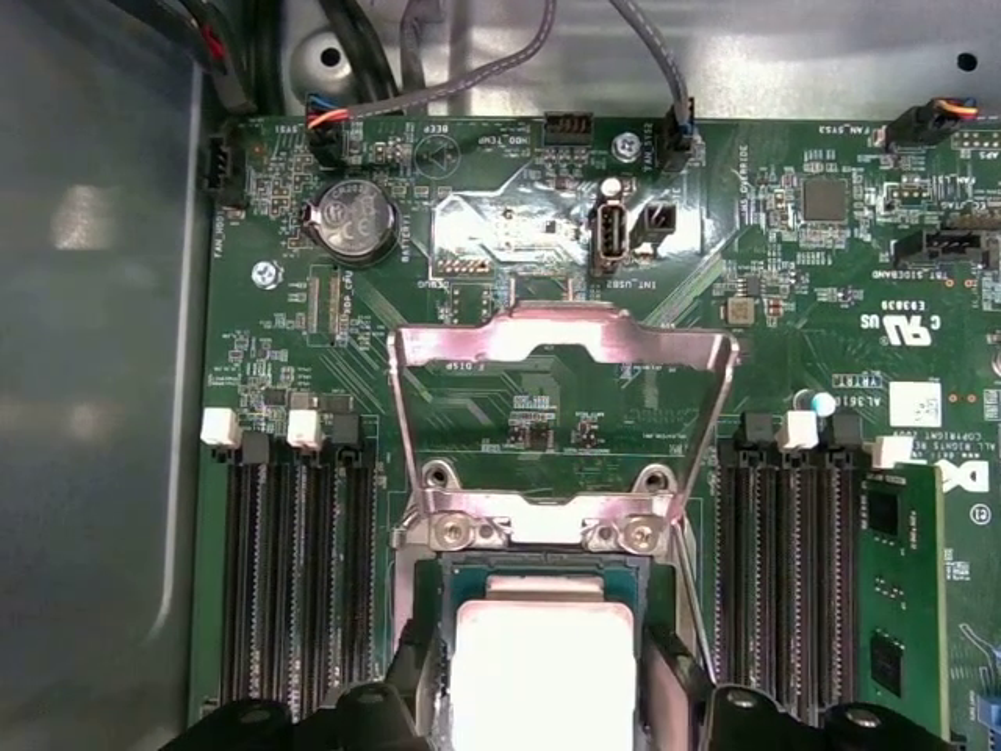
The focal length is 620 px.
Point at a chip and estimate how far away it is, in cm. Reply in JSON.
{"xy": [825, 196], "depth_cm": 16.1}
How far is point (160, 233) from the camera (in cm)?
14.7
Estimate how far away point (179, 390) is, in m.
0.156
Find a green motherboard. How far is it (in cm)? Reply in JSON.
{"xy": [793, 215], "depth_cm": 16.1}
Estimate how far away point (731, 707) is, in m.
0.097
